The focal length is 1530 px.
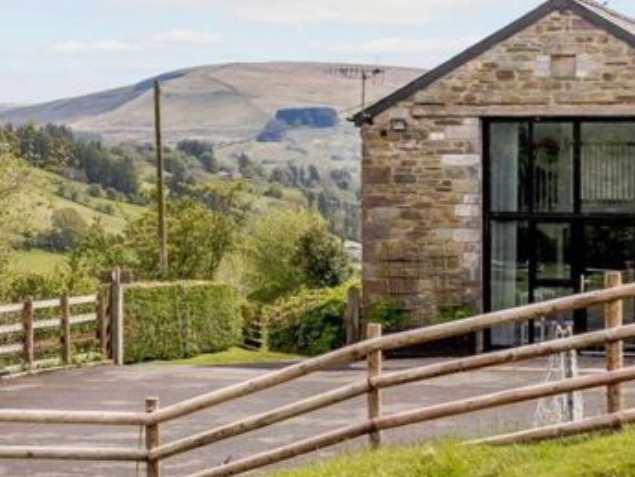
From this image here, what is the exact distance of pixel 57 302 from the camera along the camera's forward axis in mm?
29357

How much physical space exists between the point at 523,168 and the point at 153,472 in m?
16.0

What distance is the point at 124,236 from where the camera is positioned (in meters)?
56.9

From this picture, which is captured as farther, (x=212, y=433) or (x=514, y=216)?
(x=514, y=216)

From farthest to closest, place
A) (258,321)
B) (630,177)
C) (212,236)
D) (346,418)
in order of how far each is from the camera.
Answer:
(212,236) → (258,321) → (630,177) → (346,418)

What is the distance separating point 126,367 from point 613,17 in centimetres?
1131

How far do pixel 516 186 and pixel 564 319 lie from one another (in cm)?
263

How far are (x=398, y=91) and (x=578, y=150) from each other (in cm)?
338

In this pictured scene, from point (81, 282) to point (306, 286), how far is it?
18.6 meters

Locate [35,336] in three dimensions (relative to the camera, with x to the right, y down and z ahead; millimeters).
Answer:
(-5482, 1900, 29575)

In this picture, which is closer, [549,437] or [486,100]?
[549,437]

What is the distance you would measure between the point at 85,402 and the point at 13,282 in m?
15.9

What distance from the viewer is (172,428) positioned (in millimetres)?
18954

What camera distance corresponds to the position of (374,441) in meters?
12.8

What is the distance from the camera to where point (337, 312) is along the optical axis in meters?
35.2

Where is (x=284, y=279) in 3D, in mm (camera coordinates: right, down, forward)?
(-1321, 1611, 60878)

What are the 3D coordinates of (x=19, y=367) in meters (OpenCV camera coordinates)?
(-5.50, 2.38, 28.02)

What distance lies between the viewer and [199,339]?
1398 inches

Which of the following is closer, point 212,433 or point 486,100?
point 212,433

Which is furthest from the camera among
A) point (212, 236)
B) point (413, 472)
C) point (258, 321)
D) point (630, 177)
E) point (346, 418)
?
point (212, 236)

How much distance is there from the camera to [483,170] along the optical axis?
27.6m

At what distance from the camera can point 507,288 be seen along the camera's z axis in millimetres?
27840

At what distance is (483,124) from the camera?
27689 millimetres
